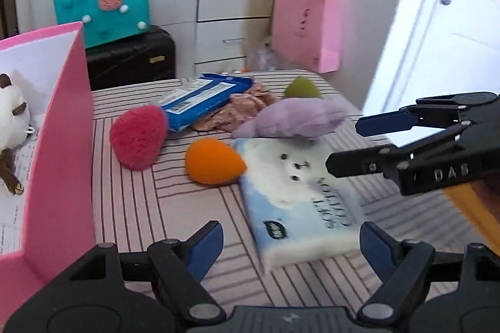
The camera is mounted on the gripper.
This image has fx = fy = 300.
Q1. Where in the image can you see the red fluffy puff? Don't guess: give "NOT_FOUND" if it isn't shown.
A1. (139, 136)

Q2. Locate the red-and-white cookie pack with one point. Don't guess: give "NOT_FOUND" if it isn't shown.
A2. NOT_FOUND

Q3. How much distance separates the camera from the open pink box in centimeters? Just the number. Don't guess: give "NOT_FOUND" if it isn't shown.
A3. 14

